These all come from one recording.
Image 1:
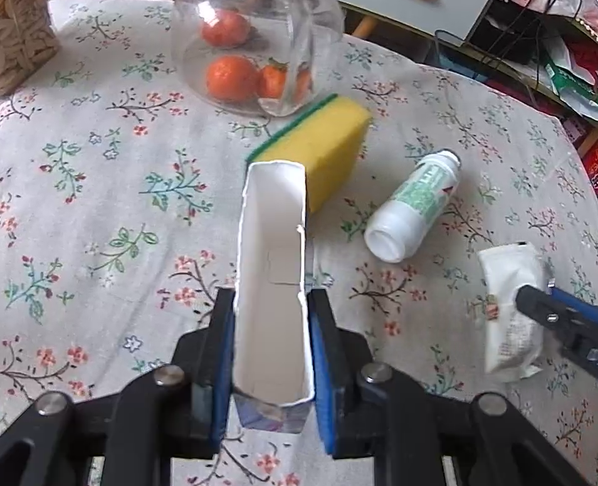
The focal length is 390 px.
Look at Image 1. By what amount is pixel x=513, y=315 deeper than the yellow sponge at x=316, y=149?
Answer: Something like 0.030 meters.
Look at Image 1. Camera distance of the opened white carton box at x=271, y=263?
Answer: 0.120 meters from the camera.
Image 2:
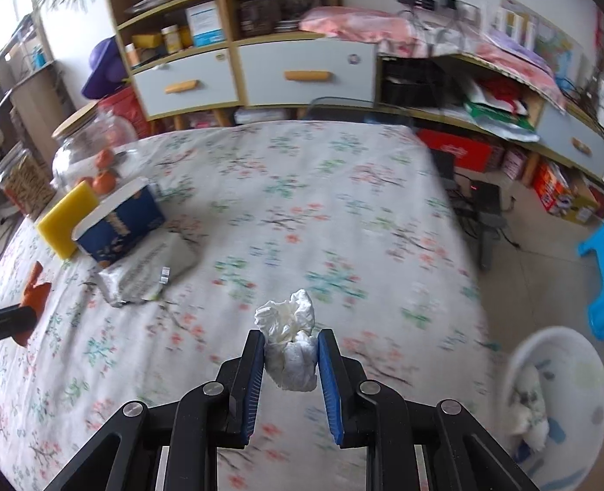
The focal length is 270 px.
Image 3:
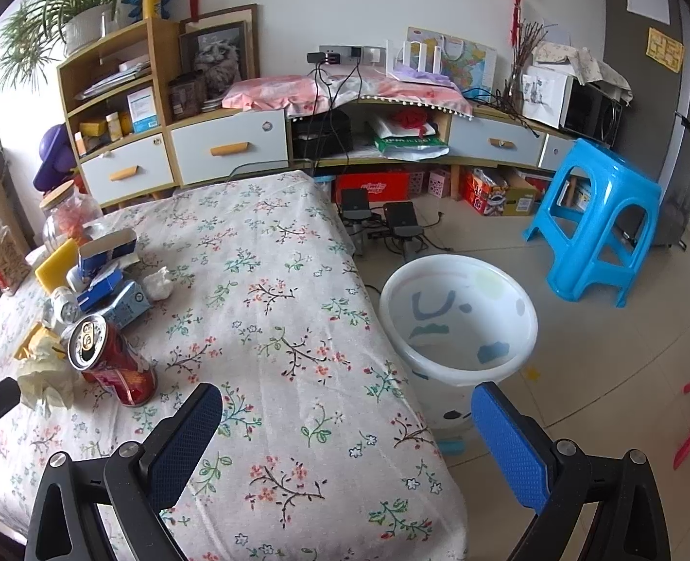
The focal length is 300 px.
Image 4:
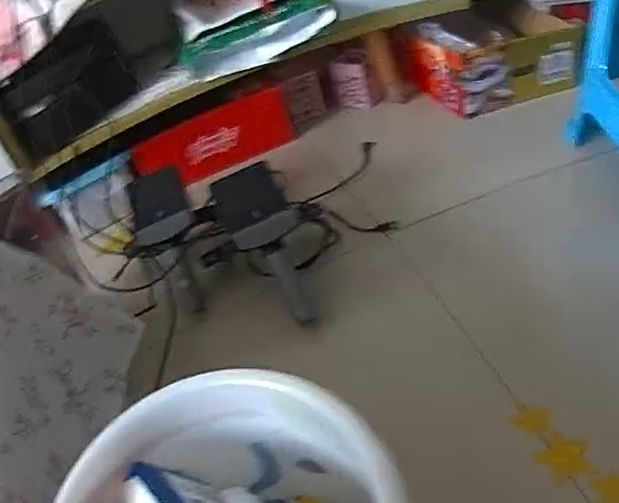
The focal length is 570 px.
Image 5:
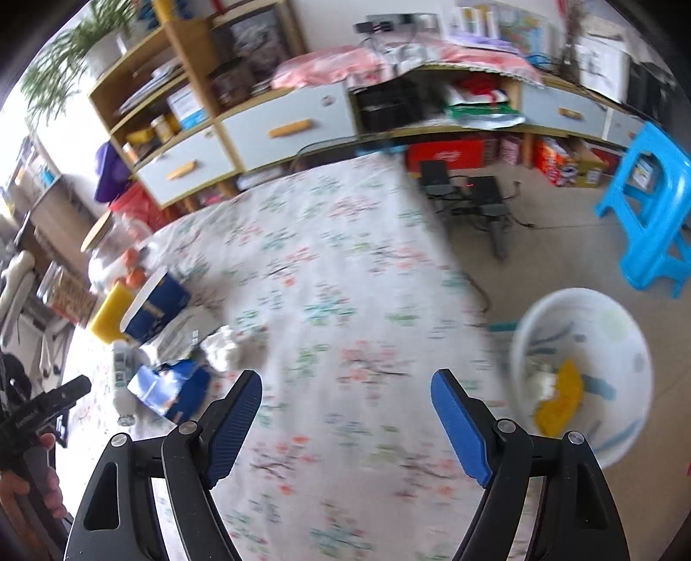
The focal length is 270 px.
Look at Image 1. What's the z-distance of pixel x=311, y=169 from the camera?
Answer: The camera is 0.194 meters from pixel x=311, y=169.
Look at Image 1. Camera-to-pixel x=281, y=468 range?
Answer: About 0.174 meters.
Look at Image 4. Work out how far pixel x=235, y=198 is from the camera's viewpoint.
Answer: Maybe 0.727 meters.
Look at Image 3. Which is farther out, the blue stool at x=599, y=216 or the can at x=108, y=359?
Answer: Farther: the blue stool
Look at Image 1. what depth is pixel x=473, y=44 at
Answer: It's roughly 0.731 meters from the lens.
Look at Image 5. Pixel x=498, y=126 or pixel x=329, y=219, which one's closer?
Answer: I'd say pixel x=329, y=219.
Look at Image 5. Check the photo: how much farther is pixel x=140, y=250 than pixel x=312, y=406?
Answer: Around 0.171 meters deeper.
